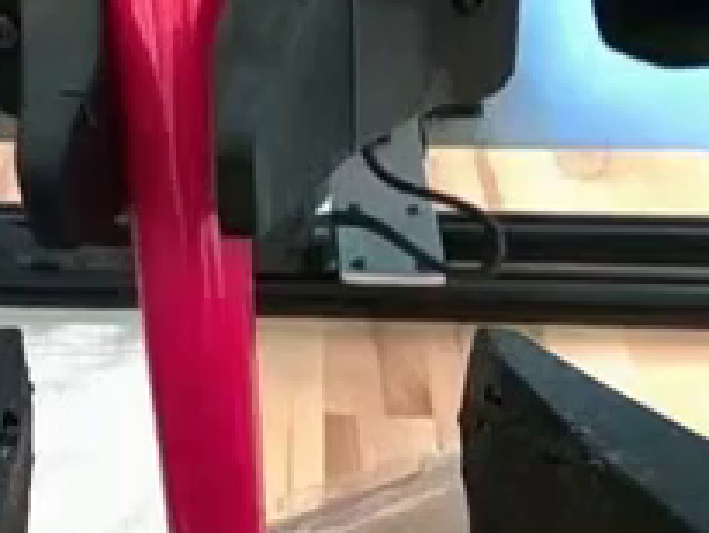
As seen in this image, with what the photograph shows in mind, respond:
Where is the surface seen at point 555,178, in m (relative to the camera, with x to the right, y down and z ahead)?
(0.113, -0.053, 0.686)

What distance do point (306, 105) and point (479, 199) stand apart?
54.7 cm

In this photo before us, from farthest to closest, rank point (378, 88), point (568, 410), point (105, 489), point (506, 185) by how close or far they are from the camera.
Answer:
point (506, 185) → point (105, 489) → point (378, 88) → point (568, 410)

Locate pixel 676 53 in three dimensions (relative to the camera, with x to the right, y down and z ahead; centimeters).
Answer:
(4.8, -3.3, 18.1)

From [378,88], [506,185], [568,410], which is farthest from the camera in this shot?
[506,185]

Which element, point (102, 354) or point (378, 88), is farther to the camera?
point (102, 354)

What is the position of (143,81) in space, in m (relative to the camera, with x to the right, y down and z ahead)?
(-0.021, -0.018, 0.110)

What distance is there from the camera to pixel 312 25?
11.7cm

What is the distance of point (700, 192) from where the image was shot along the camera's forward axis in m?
0.674

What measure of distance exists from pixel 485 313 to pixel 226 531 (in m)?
0.443

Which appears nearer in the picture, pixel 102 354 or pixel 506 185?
pixel 102 354

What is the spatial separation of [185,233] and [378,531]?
0.516ft

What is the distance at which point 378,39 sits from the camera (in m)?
0.146

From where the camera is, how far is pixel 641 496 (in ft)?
0.257

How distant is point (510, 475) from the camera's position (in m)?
0.098

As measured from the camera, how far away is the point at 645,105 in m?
2.706

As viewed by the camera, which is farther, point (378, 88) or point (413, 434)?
point (413, 434)

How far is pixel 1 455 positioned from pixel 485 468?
0.140ft

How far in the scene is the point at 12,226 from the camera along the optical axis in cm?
56.2

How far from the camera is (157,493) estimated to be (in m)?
0.447

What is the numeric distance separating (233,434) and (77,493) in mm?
343

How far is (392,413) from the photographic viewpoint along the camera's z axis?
19.73 inches

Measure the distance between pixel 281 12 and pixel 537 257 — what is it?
493mm
